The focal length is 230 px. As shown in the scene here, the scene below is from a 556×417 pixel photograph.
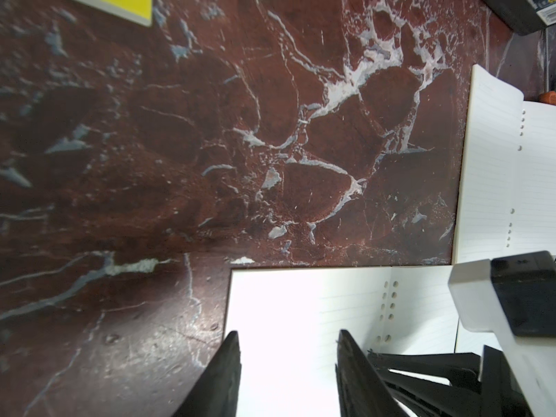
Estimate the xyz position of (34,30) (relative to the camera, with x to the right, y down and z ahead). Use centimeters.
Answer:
(-9.2, -6.3, 9.1)

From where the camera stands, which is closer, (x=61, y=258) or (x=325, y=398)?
(x=61, y=258)

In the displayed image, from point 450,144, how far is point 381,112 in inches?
4.60

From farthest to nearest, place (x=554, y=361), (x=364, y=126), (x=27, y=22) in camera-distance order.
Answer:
1. (x=364, y=126)
2. (x=554, y=361)
3. (x=27, y=22)

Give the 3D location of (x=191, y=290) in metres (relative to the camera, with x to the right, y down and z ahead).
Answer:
(-0.046, 0.041, 0.127)

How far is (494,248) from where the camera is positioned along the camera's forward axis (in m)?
0.317

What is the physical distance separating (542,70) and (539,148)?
12.4 centimetres

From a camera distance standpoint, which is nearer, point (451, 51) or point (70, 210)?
point (70, 210)

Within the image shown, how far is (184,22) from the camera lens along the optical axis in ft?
0.375

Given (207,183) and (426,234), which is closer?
(207,183)

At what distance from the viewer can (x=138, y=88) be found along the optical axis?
0.108 meters

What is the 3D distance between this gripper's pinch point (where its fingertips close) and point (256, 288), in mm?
53

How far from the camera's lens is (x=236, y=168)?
0.133 metres

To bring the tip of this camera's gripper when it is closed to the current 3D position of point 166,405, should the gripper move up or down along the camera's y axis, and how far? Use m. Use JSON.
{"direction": "down", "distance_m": 0.047}

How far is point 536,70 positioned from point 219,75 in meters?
0.501

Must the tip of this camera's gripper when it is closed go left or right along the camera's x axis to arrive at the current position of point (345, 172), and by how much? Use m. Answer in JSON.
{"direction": "right", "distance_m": 0.046}

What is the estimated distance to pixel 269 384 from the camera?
15.7 centimetres

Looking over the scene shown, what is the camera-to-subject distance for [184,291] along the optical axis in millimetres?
125

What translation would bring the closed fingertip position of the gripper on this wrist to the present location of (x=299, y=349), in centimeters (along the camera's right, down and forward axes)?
(1.1, 4.4, 7.0)

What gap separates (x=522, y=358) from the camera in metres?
0.123

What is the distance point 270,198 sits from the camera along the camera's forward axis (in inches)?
5.69

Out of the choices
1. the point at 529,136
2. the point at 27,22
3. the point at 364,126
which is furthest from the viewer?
the point at 529,136

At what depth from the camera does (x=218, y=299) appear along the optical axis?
0.441ft

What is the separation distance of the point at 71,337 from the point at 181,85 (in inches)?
4.61

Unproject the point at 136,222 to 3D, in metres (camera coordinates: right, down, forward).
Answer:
(-0.066, 0.006, 0.112)

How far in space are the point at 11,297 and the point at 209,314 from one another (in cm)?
7.9

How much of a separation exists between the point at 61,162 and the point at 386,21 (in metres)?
0.226
